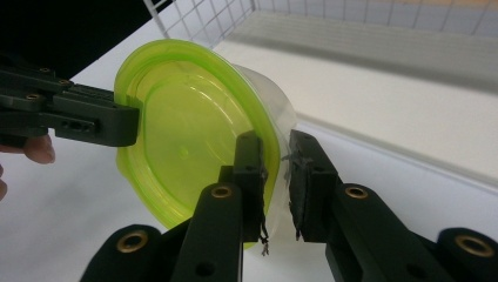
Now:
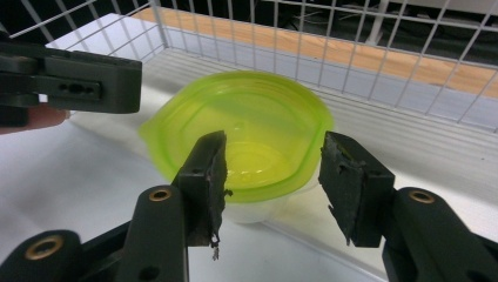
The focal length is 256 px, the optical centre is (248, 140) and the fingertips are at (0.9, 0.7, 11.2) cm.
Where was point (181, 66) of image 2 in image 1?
[271, 24]
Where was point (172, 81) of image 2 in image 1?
[266, 38]
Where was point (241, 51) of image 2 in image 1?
[330, 3]
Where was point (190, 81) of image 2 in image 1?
[282, 36]
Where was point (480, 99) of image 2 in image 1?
out of view
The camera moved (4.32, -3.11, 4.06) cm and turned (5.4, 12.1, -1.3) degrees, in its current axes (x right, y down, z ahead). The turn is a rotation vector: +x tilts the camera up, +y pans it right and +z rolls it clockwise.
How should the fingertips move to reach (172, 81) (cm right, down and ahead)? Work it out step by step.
Match in image 1: (266, 38)
Lens distortion: small
With the camera's turn undone = (266, 38) rotated by (-5.4, -12.1, 1.3) degrees = (214, 64)
Disparity in x = 214 − 172 = 42 px
Pixels from centre = 214 − 248 = -34 px
Depth = (focal length × move right − pixels from centre × move ahead) ÷ disparity = (256 × 4.32 − (-34) × 4.06) ÷ 42 = (1105.92 − (-138.04)) ÷ 42 = 1243.96 ÷ 42 = 29.6 cm
Right of the camera = (x − centre x) × depth ÷ focal length = (172 − 248) × 29.6 ÷ 256 = -8.8 cm
Down from the camera = (y − centre y) × depth ÷ focal length = (81 − 140) × 29.6 ÷ 256 = -6.8 cm
Offset = (right, down, depth) − fingertips = (-8.8, -6.8, 29.6) − (0.9, 0.7, 11.2) = (-9.7, -7.5, 18.4) cm
Between the fingers? no
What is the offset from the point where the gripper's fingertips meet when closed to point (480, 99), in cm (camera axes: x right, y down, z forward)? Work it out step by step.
Match in image 1: out of view, so can't triangulate
Estimated depth ≈ 24.1 cm
Right of the camera ≈ 22.1 cm
Down from the camera ≈ -3.9 cm
Offset = (right, down, depth) − fingertips = (22.1, -3.9, 24.1) − (0.9, 0.7, 11.2) = (21.2, -4.6, 12.9) cm
Between the fingers? no
